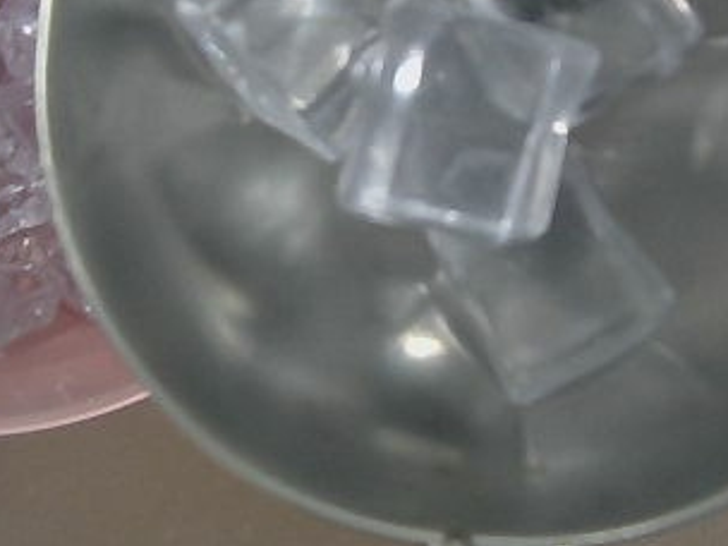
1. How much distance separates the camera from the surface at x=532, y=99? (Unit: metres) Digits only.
0.137
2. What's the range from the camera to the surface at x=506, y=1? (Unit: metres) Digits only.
0.140
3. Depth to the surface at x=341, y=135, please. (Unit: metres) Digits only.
0.140
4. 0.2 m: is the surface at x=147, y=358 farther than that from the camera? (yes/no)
No
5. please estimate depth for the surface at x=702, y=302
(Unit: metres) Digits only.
0.141
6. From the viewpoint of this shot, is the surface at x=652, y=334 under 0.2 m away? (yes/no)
Yes
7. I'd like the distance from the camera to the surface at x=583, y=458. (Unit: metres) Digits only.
0.133
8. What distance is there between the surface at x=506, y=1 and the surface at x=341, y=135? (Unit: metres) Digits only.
0.027
